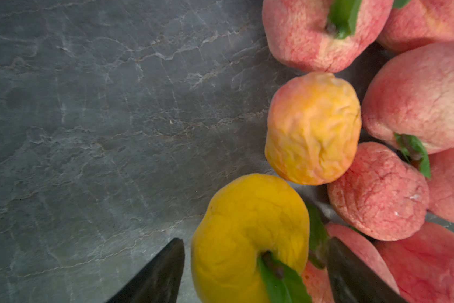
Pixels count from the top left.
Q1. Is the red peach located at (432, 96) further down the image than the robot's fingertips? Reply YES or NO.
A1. NO

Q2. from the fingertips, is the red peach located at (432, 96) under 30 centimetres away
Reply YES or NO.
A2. YES

